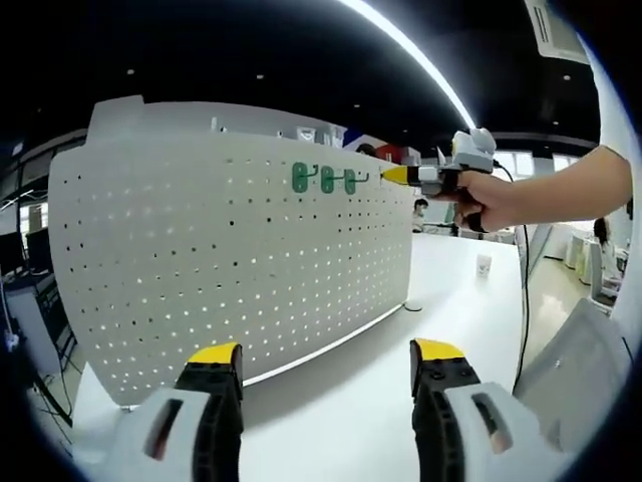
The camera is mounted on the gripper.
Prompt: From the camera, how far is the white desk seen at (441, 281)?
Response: 70.8 centimetres

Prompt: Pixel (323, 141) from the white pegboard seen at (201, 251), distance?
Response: 283.2 centimetres

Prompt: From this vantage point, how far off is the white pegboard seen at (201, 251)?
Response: 22.2 centimetres

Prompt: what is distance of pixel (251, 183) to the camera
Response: 25.1 centimetres

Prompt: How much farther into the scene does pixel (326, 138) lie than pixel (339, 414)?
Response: 246.1 centimetres

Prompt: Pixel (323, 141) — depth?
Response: 265.8 centimetres

